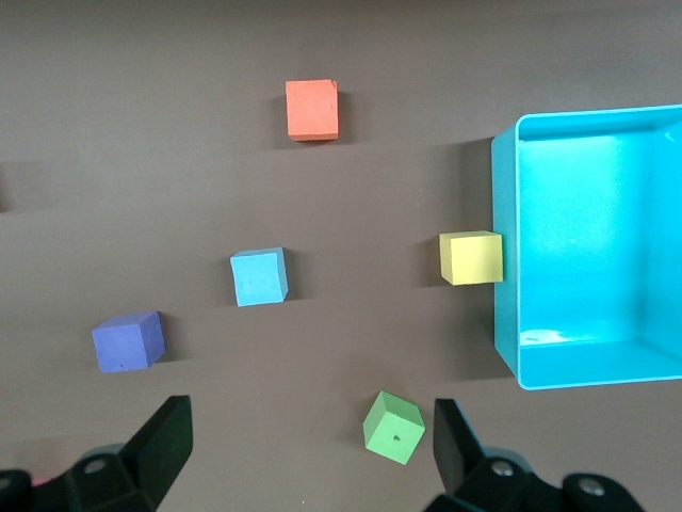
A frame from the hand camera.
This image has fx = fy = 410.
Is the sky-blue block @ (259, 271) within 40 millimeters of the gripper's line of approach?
no
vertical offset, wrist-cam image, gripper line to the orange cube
up by 207 millimeters
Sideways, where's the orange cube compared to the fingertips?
left by 23 millimeters
